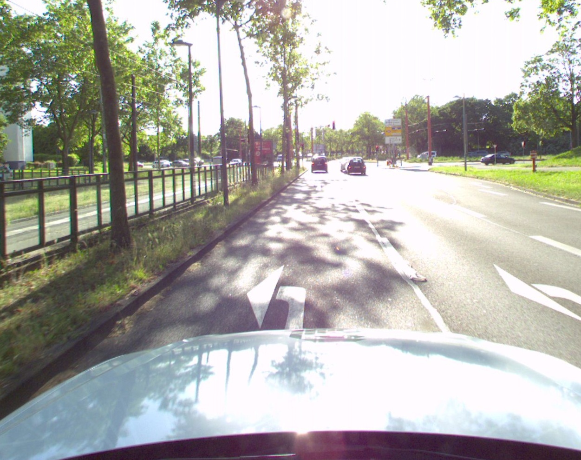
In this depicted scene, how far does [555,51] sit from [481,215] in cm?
3849

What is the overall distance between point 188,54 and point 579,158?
3041cm

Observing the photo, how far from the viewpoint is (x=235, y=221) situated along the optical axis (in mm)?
10192

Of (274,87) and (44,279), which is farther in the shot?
(274,87)

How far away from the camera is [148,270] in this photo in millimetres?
5743

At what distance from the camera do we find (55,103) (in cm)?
3983

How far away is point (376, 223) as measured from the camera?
1062cm

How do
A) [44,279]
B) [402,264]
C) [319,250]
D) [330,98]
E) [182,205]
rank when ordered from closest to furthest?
[44,279] → [402,264] → [319,250] → [182,205] → [330,98]

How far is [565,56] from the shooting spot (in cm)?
4061

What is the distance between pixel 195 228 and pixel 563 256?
19.8ft

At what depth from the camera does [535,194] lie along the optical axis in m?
16.8

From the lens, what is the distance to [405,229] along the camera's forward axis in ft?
31.6

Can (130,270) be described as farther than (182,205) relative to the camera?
No

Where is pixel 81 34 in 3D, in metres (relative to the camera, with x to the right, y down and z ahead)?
(-2.68, -2.49, 5.70)

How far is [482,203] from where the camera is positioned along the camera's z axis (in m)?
14.4

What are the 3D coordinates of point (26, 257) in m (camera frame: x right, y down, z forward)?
(-3.06, 0.28, 5.61)

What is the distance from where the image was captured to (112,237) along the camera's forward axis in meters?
7.15

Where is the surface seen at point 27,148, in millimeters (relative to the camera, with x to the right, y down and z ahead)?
(-43463, -13616, 76781)

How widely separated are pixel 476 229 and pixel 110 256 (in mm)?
7160

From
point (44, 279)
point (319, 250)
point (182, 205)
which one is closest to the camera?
point (44, 279)

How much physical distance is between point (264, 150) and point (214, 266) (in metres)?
25.5

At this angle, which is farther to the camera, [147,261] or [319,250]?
[319,250]

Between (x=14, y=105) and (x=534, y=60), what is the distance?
46.0 metres
